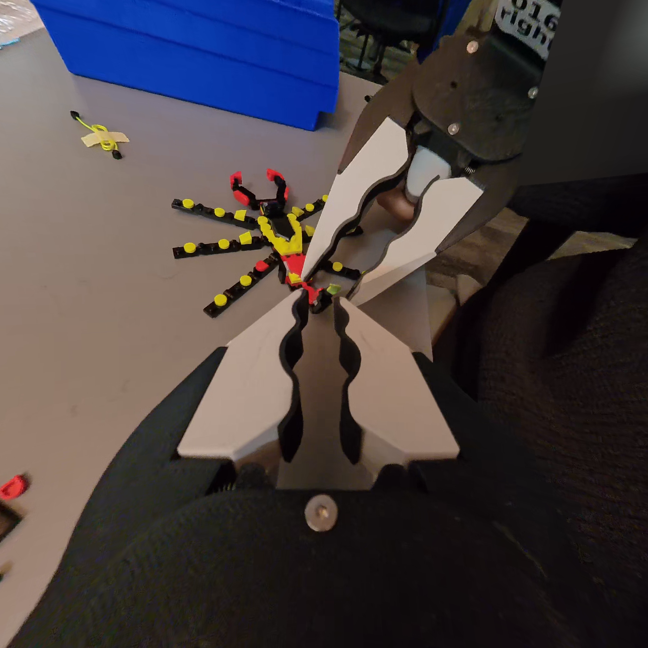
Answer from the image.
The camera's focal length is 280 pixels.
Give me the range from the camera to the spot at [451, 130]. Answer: 148 mm.
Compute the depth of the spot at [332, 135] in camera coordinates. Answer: 352 mm.
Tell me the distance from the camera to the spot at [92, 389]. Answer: 151 mm.
